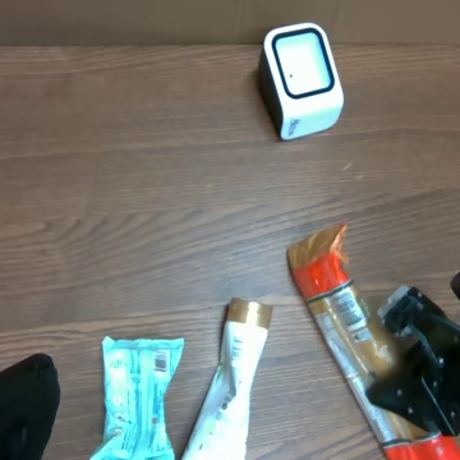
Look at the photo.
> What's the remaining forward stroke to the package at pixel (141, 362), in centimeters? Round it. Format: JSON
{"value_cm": 26}
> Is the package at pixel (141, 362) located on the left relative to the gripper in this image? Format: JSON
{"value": true}
